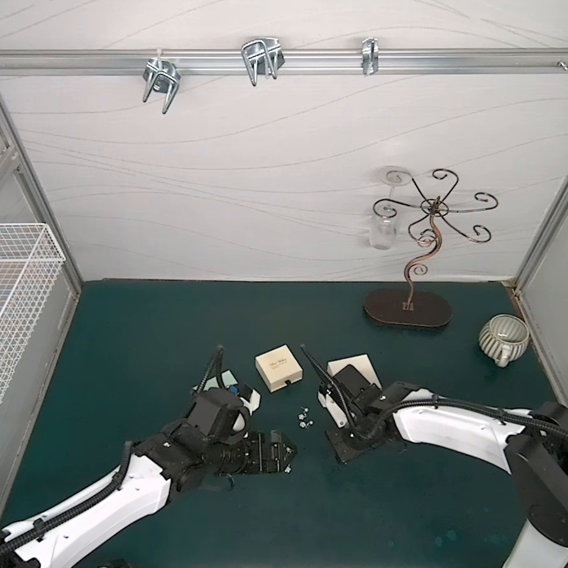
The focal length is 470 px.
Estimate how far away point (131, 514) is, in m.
0.528
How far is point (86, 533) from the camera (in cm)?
47.0
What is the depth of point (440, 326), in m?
1.131
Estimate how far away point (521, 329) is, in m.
1.076
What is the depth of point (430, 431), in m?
0.621
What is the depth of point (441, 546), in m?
0.823
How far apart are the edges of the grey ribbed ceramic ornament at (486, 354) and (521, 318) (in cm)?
13.2
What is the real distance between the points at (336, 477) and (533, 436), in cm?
45.7
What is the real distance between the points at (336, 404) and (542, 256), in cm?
76.9
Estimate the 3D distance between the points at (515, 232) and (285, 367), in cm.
66.9
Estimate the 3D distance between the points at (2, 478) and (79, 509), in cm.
53.6
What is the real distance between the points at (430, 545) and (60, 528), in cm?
63.3
